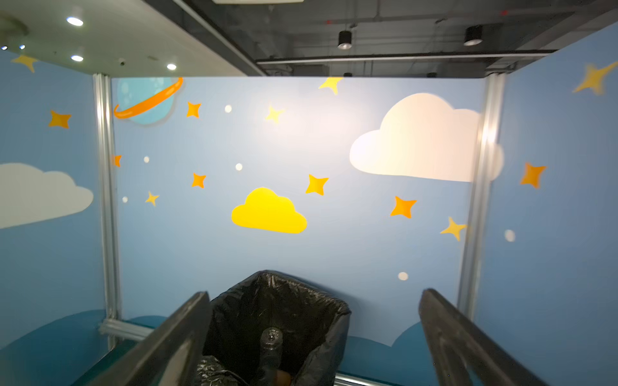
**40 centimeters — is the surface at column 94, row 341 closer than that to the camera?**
no

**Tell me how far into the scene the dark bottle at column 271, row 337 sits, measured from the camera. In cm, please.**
That's 60.0 centimeters.

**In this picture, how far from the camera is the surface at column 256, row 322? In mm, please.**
Estimated at 617 millimeters.

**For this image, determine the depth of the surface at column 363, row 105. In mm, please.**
Roughly 597 millimeters from the viewpoint.

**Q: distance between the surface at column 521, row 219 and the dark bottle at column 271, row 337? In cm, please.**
They're about 66.1 centimeters apart.

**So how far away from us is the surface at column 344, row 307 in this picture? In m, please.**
0.524 meters.

